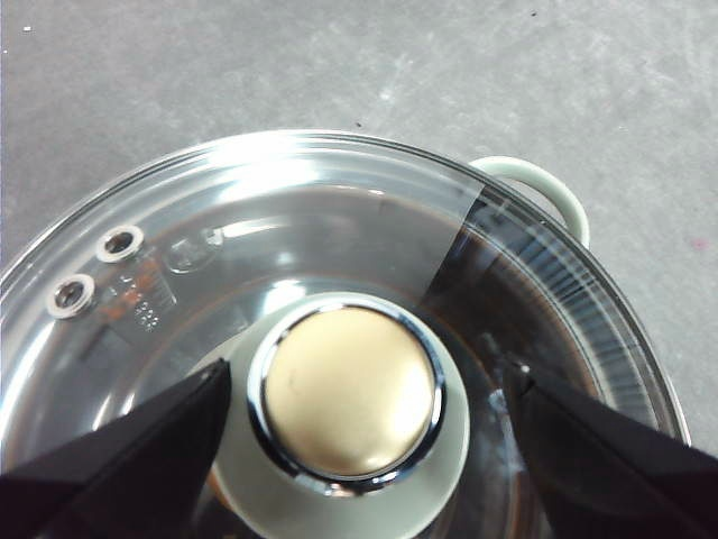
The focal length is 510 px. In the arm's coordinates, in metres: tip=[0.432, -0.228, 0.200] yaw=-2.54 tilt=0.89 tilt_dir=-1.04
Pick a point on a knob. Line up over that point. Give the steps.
Knob: pixel (349, 387)
Spot straight below the gripper: (366, 373)
Offset right in the image: about -0.005 m
Offset up in the image: about -0.007 m
Image right, in the arm's axes = (cos(yaw), sin(yaw)) = (cos(-2.54), sin(-2.54)) = (-0.824, -0.566)
Image up, in the arm's axes = (-sin(yaw), cos(yaw)) = (0.566, -0.824)
Move = offset right * image right + offset up * image up = -0.005 * (-0.824, -0.566) + (-0.007) * (0.566, -0.824) = (0.000, 0.009) m
New position = tip + move = (0.432, -0.228) + (0.000, 0.009) = (0.432, -0.219) m
Distance to move = sqrt(0.000^2 + 0.009^2) = 0.009 m
Lined up before the move (within 0.02 m)? 0.009 < 0.02, so yes
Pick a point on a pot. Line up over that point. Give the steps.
Pot: pixel (537, 186)
Spot straight below the gripper: (366, 373)
Offset right in the image: about 0.088 m
Offset up in the image: about 0.113 m
Image right, in the arm's axes = (cos(yaw), sin(yaw)) = (cos(-2.54), sin(-2.54)) = (-0.824, -0.566)
Image up, in the arm's axes = (-sin(yaw), cos(yaw)) = (0.566, -0.824)
Move = offset right * image right + offset up * image up = 0.088 * (-0.824, -0.566) + 0.113 * (0.566, -0.824) = (-0.009, -0.143) m
New position = tip + move = (0.432, -0.228) + (-0.009, -0.143) = (0.423, -0.371) m
Distance to move = sqrt((-0.009)^2 + (-0.143)^2) = 0.143 m
Lined up before the move (within 0.02 m)? 0.143 >= 0.02, so no
